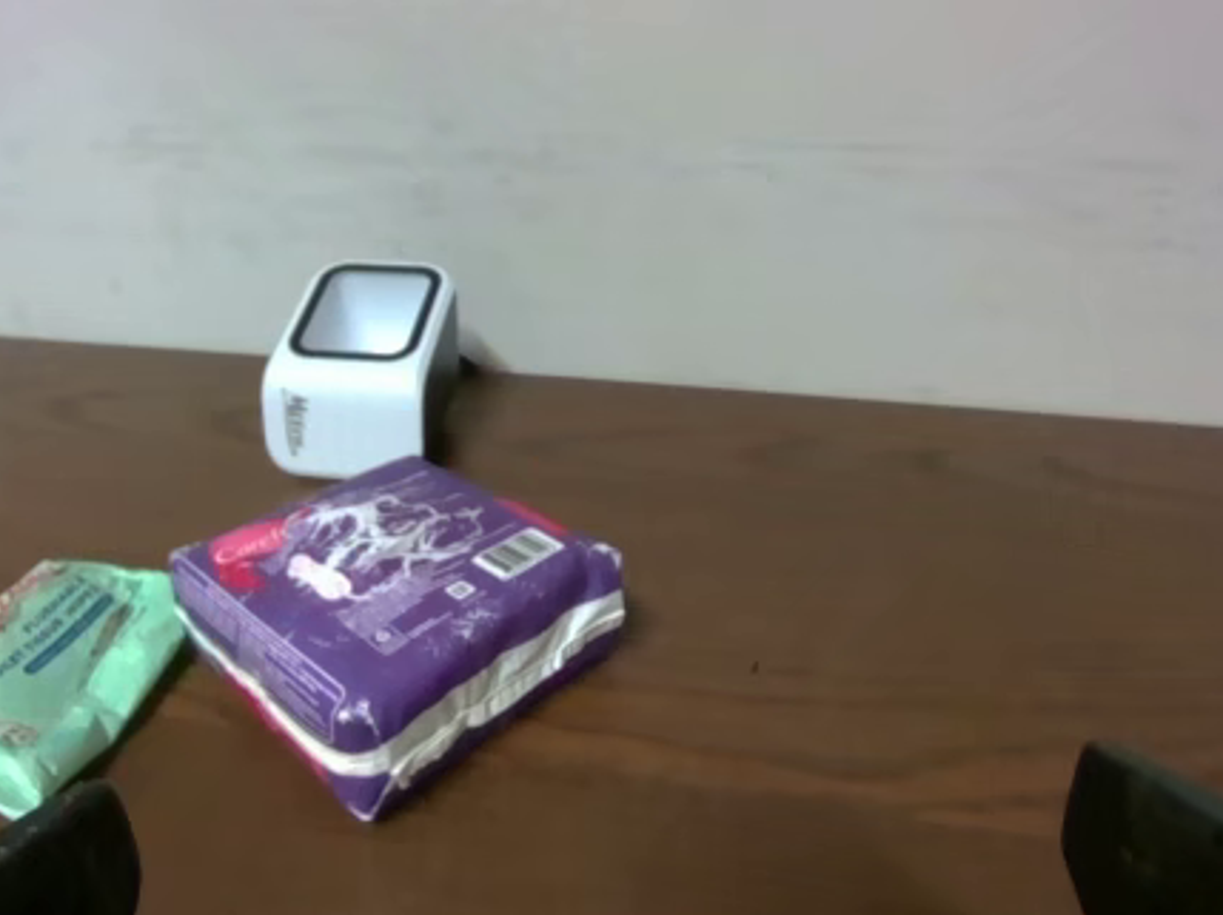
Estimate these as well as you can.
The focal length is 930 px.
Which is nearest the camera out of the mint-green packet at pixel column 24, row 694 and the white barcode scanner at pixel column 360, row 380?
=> The mint-green packet is in front.
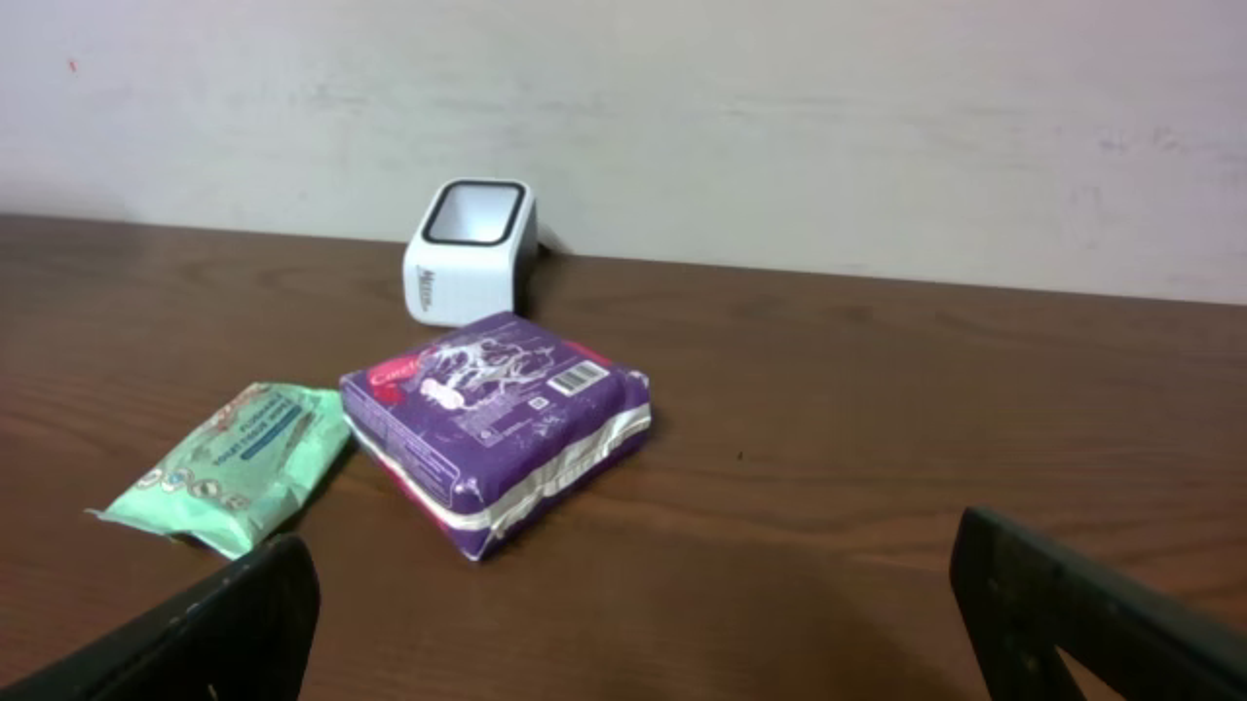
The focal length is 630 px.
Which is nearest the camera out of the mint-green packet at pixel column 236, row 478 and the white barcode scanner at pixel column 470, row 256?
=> The mint-green packet is in front.
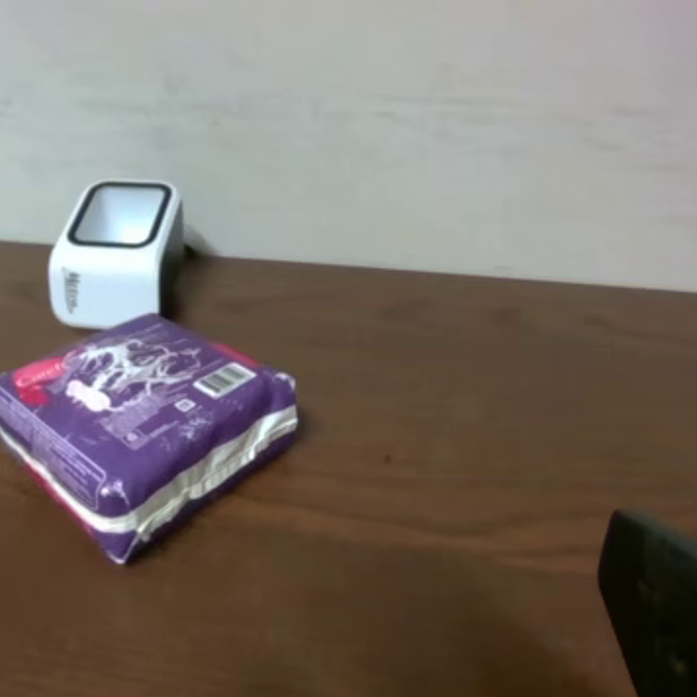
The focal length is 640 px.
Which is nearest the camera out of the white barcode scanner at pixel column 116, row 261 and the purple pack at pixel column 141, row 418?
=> The purple pack is in front.
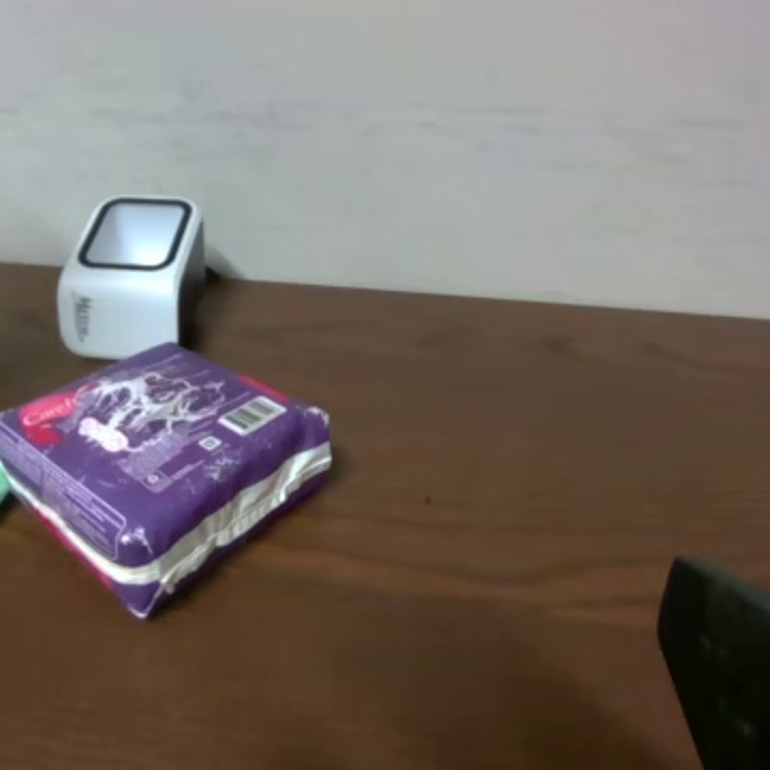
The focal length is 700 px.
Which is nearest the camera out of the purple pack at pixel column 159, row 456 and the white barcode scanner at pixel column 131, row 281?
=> The purple pack is in front.
